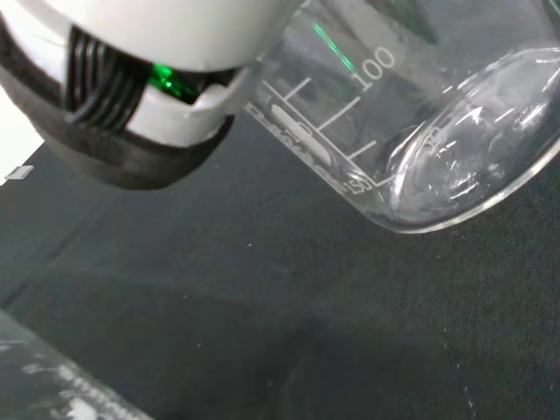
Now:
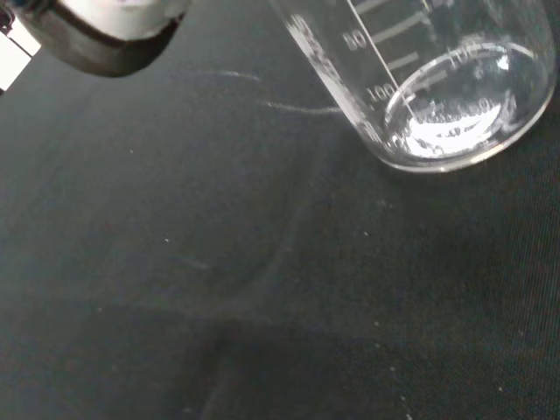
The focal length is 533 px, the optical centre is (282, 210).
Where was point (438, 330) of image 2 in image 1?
[499, 338]
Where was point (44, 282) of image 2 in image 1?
[129, 269]
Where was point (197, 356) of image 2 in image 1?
[279, 342]
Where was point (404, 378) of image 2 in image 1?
[468, 373]
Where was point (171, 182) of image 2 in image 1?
[254, 197]
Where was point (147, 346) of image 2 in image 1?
[232, 330]
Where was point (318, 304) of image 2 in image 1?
[392, 310]
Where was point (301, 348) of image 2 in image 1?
[376, 343]
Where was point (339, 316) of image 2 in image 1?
[411, 320]
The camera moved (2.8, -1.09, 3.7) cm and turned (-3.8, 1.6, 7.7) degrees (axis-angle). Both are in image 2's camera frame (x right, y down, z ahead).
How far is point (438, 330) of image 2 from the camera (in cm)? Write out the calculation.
Match in image 1: (499, 338)
Lens distortion: small
With the camera's turn undone = (499, 338) rotated by (3.8, -1.6, -7.7) degrees = (492, 272)
Disparity in y = 272 - 330 = -58 px
Pixels from centre = 272 - 210 = 62 px
Depth = (focal length · move down - pixels from centre · move ahead) / disparity = (533 · (-1.09) - 62 · 3.7) / (-58) = (-580.97 - 229.4) / (-58) = -810.37 / (-58) = 14.0 cm
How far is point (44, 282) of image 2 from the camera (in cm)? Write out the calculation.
Match in image 1: (129, 269)
Lens distortion: small
With the camera's turn undone = (129, 269) rotated by (3.8, -1.6, -7.7) degrees = (121, 255)
Disparity in x = 121 - 44 = 77 px
Pixels from centre = 121 - 282 = -161 px
Depth = (focal length · move right - pixels from centre · move ahead) / disparity = (533 · 2.8 - (-161) · 3.7) / 77 = (1492.4 - (-595.7)) / 77 = 2088.1 / 77 = 27.1 cm
